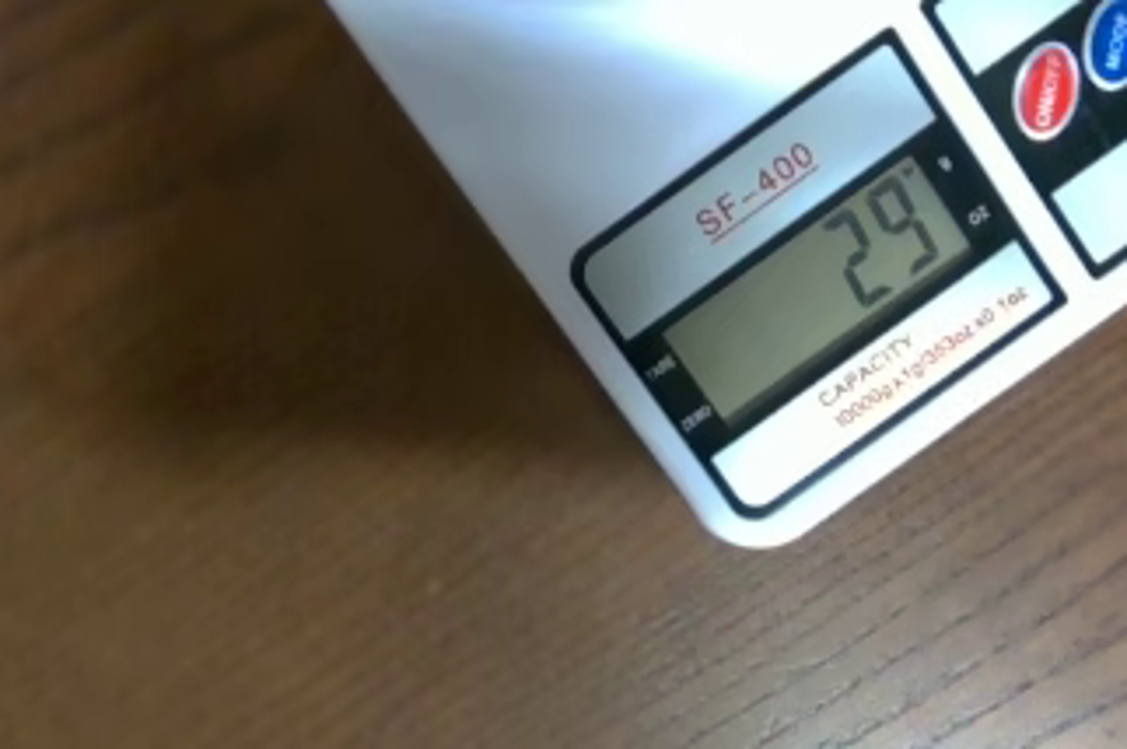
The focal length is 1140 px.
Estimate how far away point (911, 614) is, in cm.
21.4
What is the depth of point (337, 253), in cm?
21.4
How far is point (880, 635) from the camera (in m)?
0.215
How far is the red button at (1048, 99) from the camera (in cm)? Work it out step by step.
True size ≈ 1.6 cm
Edges: (1048, 43), (1048, 138)
Apparent size = 138 − 43 = 95 px
Depth = focal length × true size / apparent size = 1140 × 1.6 / 95 = 19.2 cm
